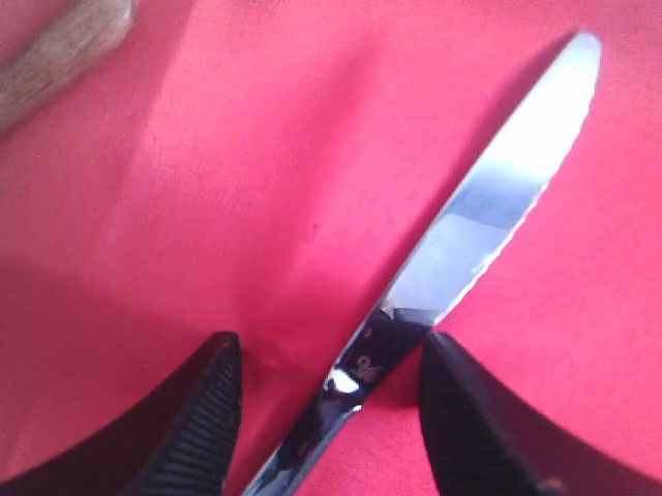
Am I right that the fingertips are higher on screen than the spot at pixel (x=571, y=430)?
yes
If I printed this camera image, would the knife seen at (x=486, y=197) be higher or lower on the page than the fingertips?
higher
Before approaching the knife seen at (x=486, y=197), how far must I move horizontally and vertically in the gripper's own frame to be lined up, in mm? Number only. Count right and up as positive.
36, 38
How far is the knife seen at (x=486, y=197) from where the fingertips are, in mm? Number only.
54
